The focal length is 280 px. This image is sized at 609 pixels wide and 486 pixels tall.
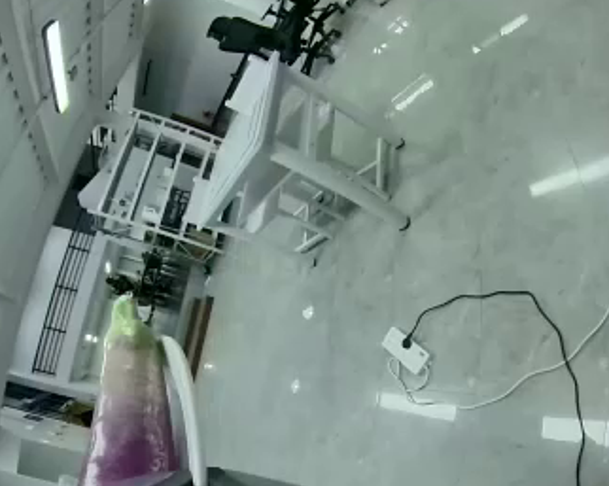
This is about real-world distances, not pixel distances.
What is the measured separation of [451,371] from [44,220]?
461.1cm

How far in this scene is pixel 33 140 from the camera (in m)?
2.403

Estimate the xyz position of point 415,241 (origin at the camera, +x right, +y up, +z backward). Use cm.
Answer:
(50.5, 2.2, -139.5)

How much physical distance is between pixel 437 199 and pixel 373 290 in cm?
51.2

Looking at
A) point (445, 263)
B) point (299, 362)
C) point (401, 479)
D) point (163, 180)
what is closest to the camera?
point (401, 479)

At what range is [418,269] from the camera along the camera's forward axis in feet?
4.317

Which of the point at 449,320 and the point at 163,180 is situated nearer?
the point at 449,320

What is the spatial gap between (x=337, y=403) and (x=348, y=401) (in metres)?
0.075

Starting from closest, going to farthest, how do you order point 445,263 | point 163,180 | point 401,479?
1. point 401,479
2. point 445,263
3. point 163,180

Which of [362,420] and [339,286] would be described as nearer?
[362,420]

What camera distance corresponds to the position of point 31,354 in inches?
100.15

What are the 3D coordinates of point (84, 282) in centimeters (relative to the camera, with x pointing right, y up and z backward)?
(-305.9, -39.3, -323.7)

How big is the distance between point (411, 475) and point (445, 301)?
653 mm

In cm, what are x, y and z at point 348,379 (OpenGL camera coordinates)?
(24.5, -63.2, -132.0)

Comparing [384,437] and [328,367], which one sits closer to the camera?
[384,437]

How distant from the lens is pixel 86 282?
325.1cm

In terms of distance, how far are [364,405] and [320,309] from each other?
67.2 cm

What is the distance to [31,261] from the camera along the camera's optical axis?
279.7 centimetres

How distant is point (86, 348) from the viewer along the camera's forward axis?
3.022 metres

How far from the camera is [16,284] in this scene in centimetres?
261.5

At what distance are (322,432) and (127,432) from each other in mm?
1470

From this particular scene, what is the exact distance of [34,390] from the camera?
95.67 inches

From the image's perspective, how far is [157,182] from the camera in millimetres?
3914
